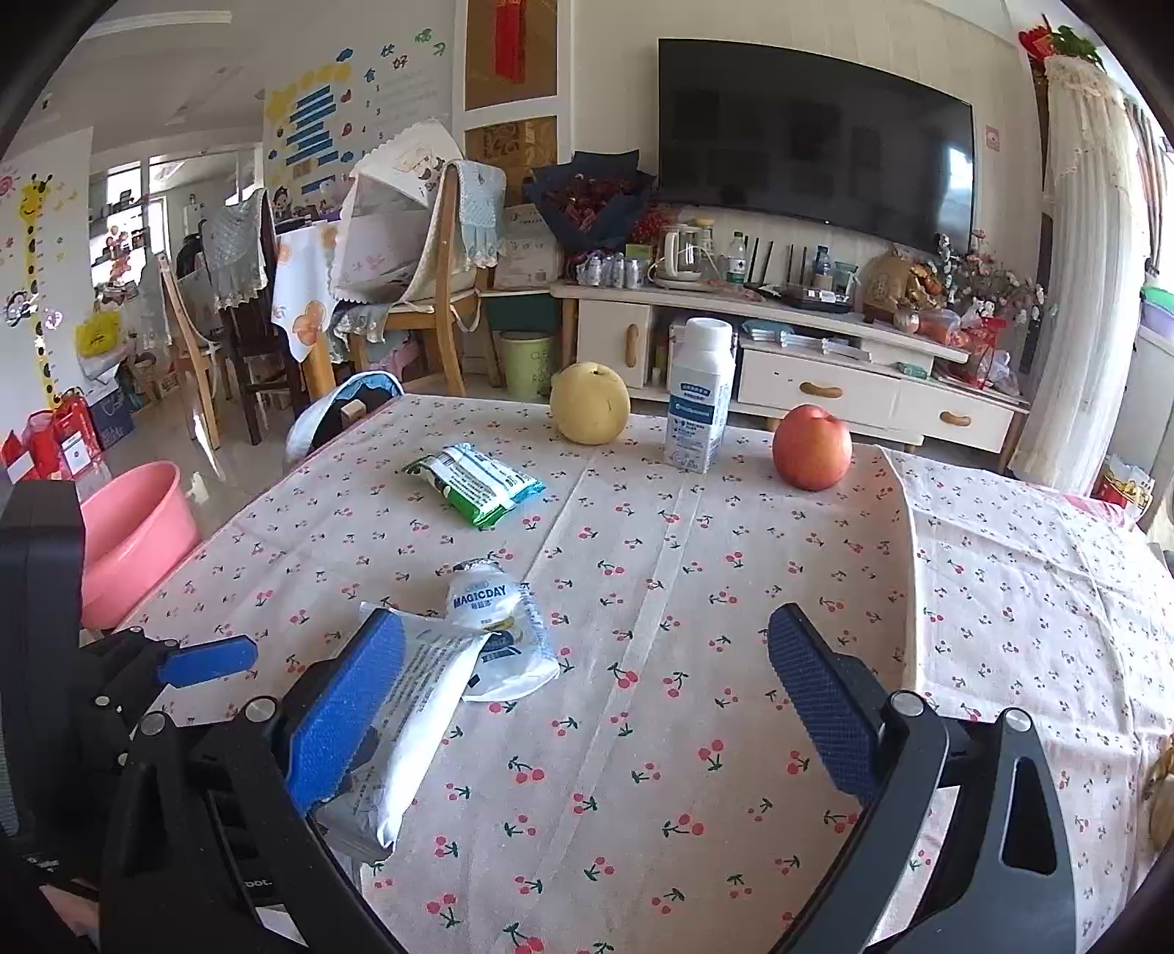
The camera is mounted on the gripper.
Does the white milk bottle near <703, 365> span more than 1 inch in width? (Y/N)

Y

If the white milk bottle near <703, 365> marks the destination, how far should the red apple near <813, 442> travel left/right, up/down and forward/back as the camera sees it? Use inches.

4.0 inches to the left, 2.4 inches up, 0.1 inches back

